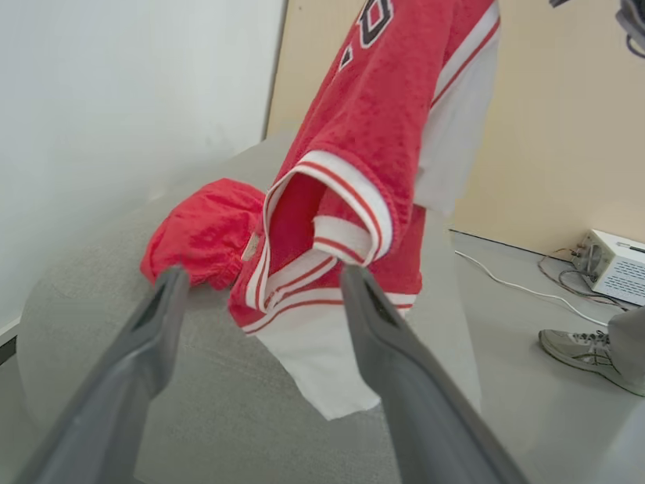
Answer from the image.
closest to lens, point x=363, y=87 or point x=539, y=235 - Point x=363, y=87.
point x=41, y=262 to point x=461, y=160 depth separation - 38.6 centimetres.
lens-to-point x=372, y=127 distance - 22.2 centimetres.
